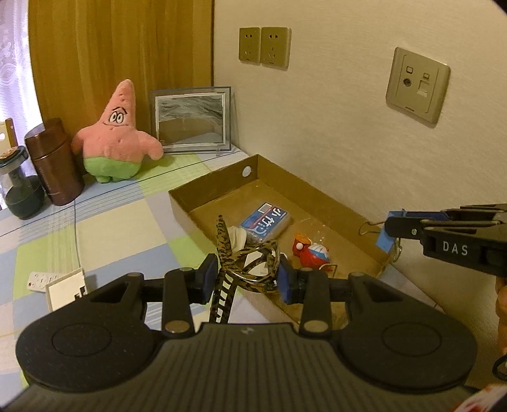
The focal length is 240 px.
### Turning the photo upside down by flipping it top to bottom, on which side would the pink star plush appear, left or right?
left

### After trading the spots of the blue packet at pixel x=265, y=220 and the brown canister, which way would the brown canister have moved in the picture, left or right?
right

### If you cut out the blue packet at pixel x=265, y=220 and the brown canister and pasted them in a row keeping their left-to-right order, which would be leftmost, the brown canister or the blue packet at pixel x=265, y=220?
the brown canister

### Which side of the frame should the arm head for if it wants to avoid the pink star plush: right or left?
right

